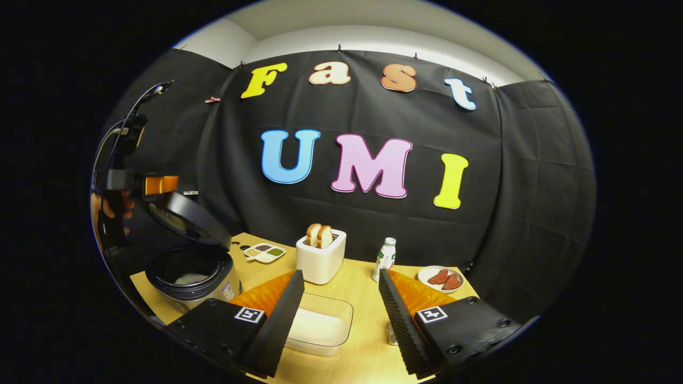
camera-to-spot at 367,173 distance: 788 mm
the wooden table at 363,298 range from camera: 470 mm
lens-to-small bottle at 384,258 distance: 559 mm
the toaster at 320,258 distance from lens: 507 mm
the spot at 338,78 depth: 757 mm
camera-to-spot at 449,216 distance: 752 mm
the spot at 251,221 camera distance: 830 mm
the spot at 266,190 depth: 845 mm
